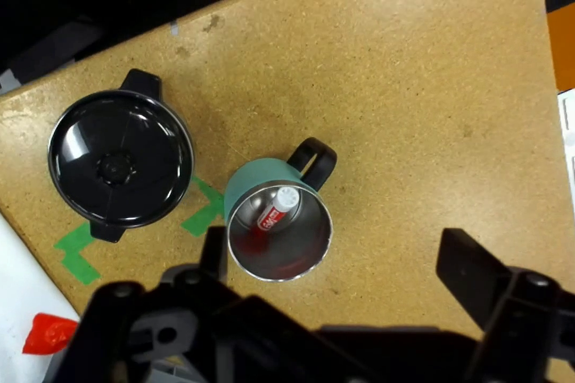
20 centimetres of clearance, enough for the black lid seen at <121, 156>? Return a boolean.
true

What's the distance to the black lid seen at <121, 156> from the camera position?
0.318 metres

